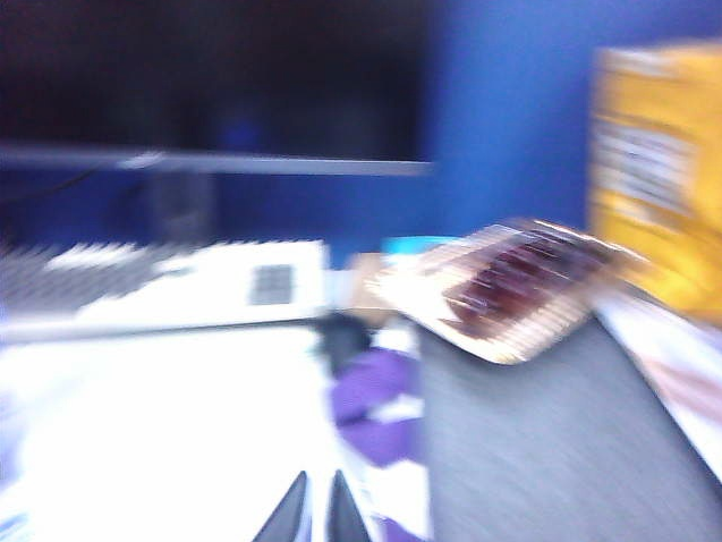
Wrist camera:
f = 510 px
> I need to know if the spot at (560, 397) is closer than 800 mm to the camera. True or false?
True
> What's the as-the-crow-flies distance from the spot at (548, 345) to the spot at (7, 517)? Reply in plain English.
Roughly 404 mm in a straight line.
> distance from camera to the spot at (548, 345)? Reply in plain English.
Its depth is about 405 mm.
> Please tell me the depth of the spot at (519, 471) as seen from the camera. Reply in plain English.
Looks like 307 mm.
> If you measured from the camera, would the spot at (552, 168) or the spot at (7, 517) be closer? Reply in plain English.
The spot at (7, 517) is in front.
